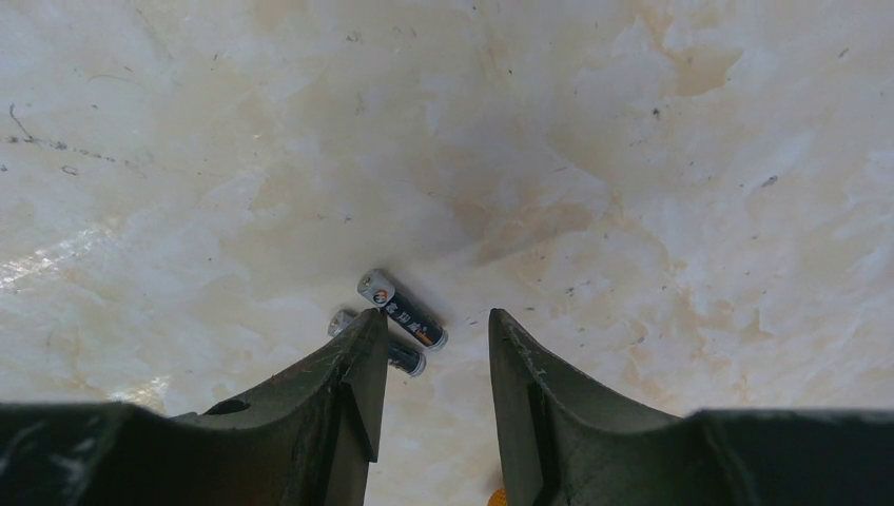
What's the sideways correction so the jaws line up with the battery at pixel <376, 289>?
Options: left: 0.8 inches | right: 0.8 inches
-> left: 0.8 inches
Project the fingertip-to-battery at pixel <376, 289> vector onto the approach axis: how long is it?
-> 0.6 inches
